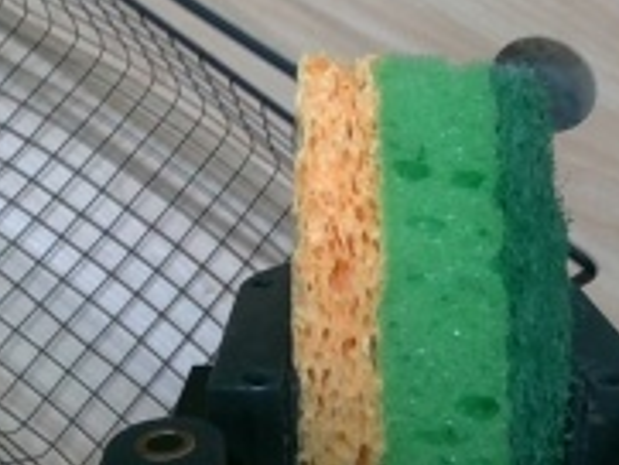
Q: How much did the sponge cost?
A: The photo can't tell me that.
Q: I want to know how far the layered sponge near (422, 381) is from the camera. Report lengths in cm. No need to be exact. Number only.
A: 7
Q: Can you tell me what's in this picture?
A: A black gripper holds a sponge with orange, light green and dark green layers, beside a black wire mesh basket on a pale wood-look surface.
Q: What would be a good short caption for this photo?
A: Gripper holding a layered sponge
